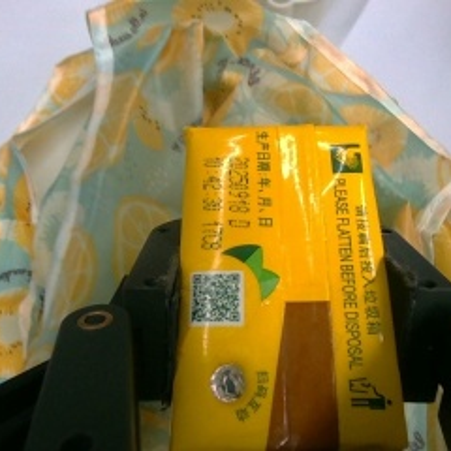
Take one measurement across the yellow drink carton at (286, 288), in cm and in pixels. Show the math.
Real size ≈ 4.1 cm
Opposite edges: (181, 288), (386, 288)
Size in pixels = 386 - 181 = 205 px
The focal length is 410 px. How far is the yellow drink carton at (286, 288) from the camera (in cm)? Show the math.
Distance = focal length · real size / size in pixels = 410 · 4.1 / 205 = 8.2 cm
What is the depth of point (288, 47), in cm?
20.8
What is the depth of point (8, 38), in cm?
26.5
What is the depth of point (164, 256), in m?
0.084
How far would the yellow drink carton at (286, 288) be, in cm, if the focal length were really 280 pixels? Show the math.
Distance = focal length · real size / size in pixels = 280 · 4.1 / 205 = 5.6 cm
